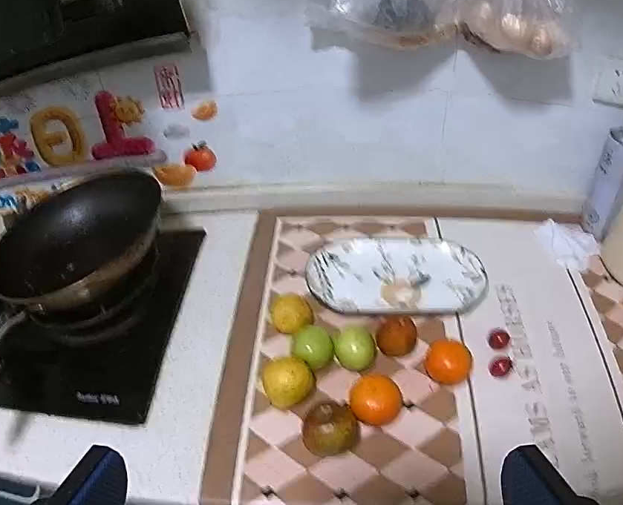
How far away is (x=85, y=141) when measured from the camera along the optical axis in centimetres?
76.5

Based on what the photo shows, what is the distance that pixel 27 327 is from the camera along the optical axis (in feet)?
2.14

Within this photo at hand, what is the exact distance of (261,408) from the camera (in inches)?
21.00

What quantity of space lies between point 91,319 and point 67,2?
1.530 feet

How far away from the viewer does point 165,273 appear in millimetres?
730

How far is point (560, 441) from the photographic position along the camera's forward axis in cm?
46.5

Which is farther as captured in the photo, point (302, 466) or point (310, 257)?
point (310, 257)

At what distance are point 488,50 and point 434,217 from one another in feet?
1.05

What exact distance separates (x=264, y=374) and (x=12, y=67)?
62.6 centimetres

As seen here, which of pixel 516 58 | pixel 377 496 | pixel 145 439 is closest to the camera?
pixel 377 496

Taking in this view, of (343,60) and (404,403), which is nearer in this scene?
(404,403)

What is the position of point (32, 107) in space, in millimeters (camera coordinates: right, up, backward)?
(-516, 290, -708)

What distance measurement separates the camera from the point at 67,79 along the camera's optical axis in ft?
2.23

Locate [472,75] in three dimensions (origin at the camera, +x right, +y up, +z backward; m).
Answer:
(0.255, 0.292, -0.663)

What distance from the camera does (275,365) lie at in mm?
522

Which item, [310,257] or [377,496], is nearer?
[377,496]

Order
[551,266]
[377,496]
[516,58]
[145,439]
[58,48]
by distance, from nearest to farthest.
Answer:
[377,496] → [145,439] → [58,48] → [516,58] → [551,266]

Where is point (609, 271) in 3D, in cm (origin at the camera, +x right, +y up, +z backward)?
(52.1, -1.7, -67.7)

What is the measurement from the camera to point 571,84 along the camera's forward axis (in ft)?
2.13

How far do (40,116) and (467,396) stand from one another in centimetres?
85.6

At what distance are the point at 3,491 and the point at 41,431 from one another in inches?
5.74

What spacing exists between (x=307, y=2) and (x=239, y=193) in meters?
0.37

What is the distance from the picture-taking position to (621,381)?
0.52m
